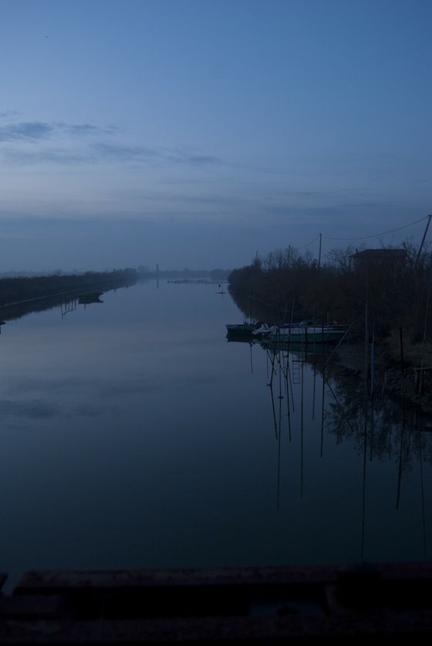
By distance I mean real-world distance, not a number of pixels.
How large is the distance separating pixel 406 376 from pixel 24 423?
6525 millimetres

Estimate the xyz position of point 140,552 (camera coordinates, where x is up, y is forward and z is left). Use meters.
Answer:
(-1.74, 4.62, 0.57)

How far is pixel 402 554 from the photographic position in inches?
184

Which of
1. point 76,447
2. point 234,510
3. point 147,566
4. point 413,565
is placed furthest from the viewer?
point 76,447

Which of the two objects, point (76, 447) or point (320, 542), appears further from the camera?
point (76, 447)

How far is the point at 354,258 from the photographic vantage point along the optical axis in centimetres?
2105

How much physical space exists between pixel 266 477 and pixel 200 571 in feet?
14.5

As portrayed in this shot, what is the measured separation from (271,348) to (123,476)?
969cm

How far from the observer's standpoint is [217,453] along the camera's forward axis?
692cm

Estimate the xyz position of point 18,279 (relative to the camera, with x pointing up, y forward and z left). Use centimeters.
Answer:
(269, 3794, 1233)

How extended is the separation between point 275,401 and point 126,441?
3159mm

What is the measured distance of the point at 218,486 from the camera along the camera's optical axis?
234 inches

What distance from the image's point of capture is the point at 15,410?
8.96 m

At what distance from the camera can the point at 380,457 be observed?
730 cm

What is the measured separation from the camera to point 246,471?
20.9ft

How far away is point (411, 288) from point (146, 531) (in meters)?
10.2

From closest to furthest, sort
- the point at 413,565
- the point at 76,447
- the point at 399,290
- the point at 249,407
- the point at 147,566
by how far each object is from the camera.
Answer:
the point at 413,565, the point at 147,566, the point at 76,447, the point at 249,407, the point at 399,290

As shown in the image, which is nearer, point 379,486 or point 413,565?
point 413,565

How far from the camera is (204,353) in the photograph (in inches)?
593

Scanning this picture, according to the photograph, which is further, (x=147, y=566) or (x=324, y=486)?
(x=324, y=486)

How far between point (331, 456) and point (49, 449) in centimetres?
329

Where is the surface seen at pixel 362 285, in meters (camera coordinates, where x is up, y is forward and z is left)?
(0.89, 14.59, -3.52)

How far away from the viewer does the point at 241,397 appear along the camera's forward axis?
33.0 feet
